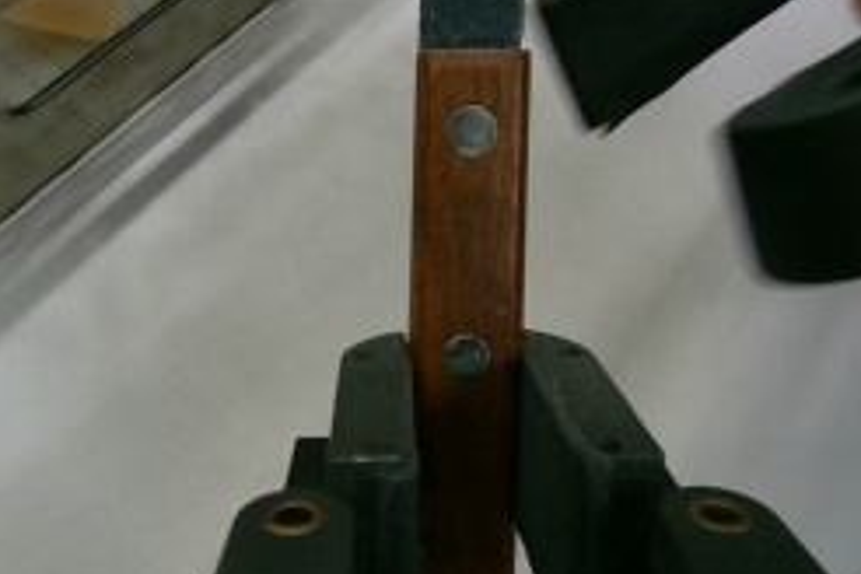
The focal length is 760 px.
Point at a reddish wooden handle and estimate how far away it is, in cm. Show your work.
Pixel: (463, 208)
Edges: (412, 340), (524, 344)
Apparent span = sqrt((524 - 412)^2 + (344 - 340)^2) = 112 px
Real span ≈ 1.3 cm
Distance from the camera = focal length * real span / apparent span = 760 * 1.3 / 112 = 8.8 cm
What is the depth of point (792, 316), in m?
0.233
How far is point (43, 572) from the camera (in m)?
0.175
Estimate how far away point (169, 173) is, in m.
0.222
